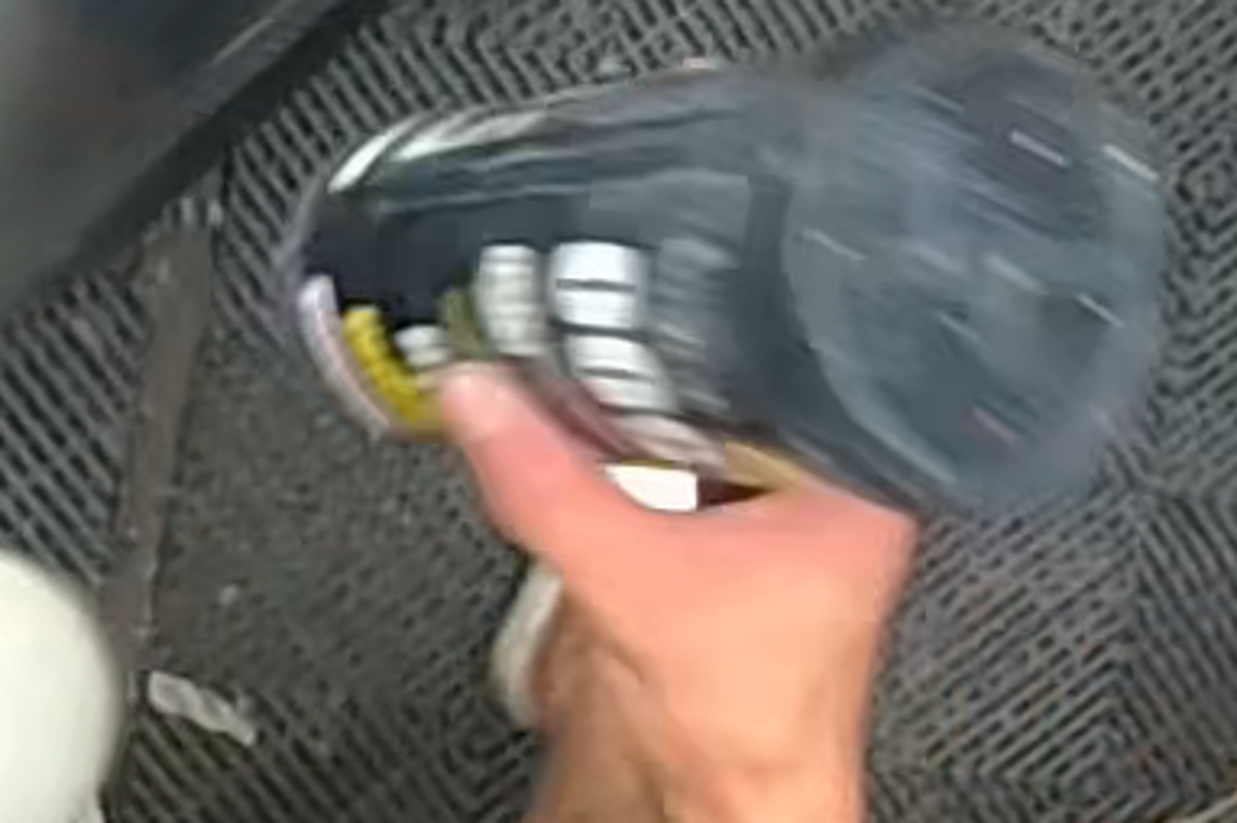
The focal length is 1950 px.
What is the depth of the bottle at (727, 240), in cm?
39.9
